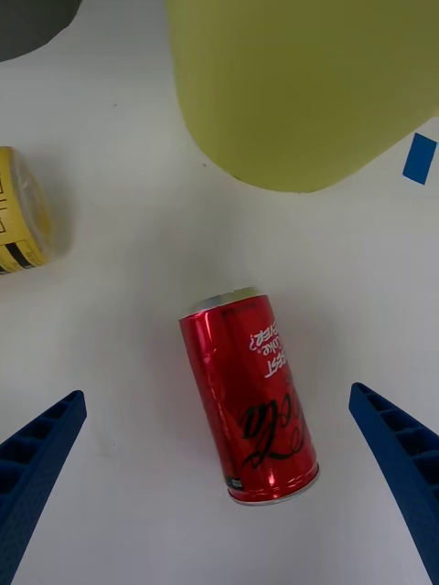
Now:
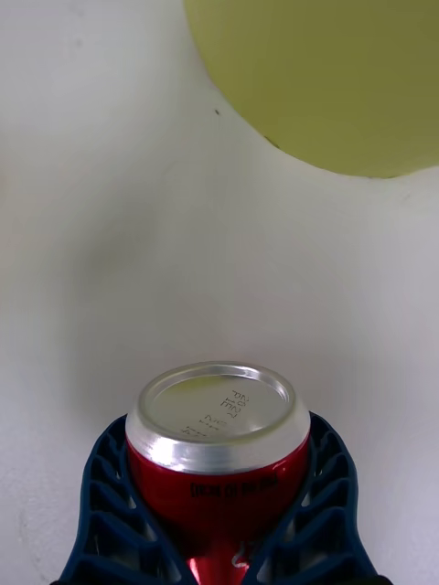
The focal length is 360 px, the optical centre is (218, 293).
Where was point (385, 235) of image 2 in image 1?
[315, 227]
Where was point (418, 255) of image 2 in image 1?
[339, 238]
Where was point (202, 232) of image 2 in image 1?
[198, 231]
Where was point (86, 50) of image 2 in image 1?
[127, 138]
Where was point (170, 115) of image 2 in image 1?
[175, 167]
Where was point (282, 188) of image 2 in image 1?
[245, 203]
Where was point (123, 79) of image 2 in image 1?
[147, 150]
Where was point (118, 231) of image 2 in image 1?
[148, 234]
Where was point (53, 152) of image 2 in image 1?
[110, 192]
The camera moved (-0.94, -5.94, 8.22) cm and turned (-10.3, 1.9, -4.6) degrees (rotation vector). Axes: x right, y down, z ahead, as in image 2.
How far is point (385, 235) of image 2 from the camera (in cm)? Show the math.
In image 1: (315, 227)
Lens distortion: small
With the camera's turn undone = (315, 227) rotated by (10.3, -1.9, 4.6) degrees = (315, 166)
Parallax in x = 315 - 385 = -70 px
Pixels from centre = 315 - 218 = 97 px
Depth = (focal length · move right - pixels from centre · move ahead) / parallax = (360 · (-0.94) - 97 · 8.22) / (-70) = (-338.4 - 797.34) / (-70) = -1135.74 / (-70) = 16.2 cm
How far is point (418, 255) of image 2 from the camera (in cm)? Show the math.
In image 1: (339, 238)
Lens distortion: small
With the camera's turn undone = (339, 238) rotated by (10.3, -1.9, 4.6) degrees = (337, 180)
Parallax in x = 337 - 418 = -81 px
Pixels from centre = 337 - 218 = 119 px
Depth = (focal length · move right - pixels from centre · move ahead) / parallax = (360 · (-0.94) - 119 · 8.22) / (-81) = (-338.4 - 978.18) / (-81) = -1316.58 / (-81) = 16.3 cm
